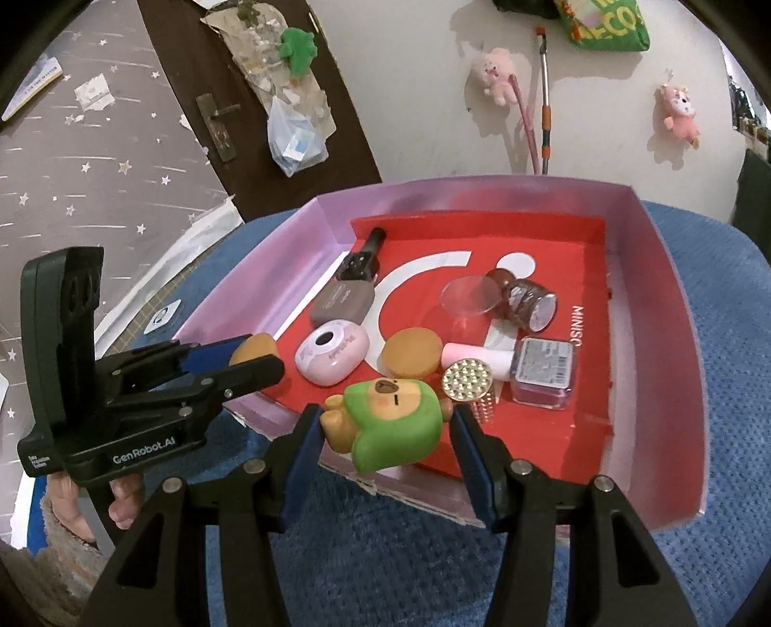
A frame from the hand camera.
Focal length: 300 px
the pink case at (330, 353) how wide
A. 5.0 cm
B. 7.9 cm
A
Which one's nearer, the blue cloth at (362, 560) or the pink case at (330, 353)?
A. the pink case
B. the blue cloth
B
